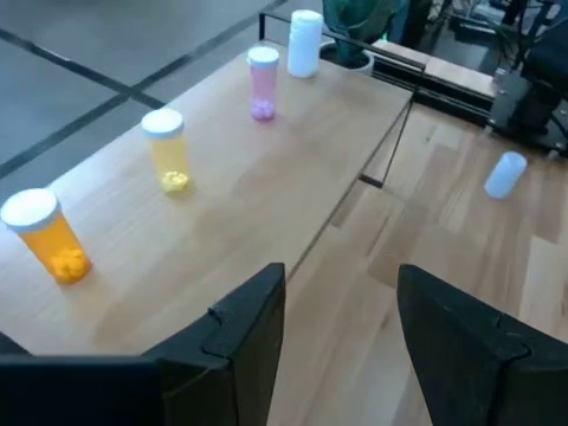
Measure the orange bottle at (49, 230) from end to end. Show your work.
True span ≈ 6.4 cm
Endpoints: (16, 194), (88, 273)
Span in the image = √((88 − 16)² + (273 − 194)²) = 107 px
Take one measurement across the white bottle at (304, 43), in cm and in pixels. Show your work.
True span ≈ 3.2 cm
Endpoints: (289, 42), (320, 45)
Span in the image = √((320 − 289)² + (45 − 42)²) = 31 px
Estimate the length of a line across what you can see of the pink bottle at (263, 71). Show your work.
True span ≈ 6.6 cm
Endpoints: (263, 44), (263, 121)
Span in the image = 121 − 44 = 77 px
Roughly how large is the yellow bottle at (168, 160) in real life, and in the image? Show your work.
True span ≈ 6.3 cm
Endpoints: (160, 109), (173, 192)
Span in the image = √((173 − 160)² + (192 − 109)²) = 84 px
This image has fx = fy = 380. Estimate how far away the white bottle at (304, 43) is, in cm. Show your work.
Distance = focal length × true span / span in the image = 380 × 3.2 / 31 = 39.2 cm
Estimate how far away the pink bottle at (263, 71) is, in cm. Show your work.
Distance = focal length × true span / span in the image = 380 × 6.6 / 77 = 32.6 cm
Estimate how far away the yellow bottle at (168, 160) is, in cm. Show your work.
Distance = focal length × true span / span in the image = 380 × 6.3 / 84 = 28.5 cm
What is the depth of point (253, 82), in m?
0.339
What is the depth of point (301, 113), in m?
0.370
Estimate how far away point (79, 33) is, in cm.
227.4
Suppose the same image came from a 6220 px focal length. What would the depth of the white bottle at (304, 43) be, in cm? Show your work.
Distance = focal length × true span / span in the image = 6220 × 3.2 / 31 = 642.1 cm
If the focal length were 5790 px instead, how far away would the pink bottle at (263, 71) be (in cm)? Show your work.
Distance = focal length × true span / span in the image = 5790 × 6.6 / 77 = 496.3 cm
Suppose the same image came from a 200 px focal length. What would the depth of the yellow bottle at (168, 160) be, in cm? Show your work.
Distance = focal length × true span / span in the image = 200 × 6.3 / 84 = 15.0 cm
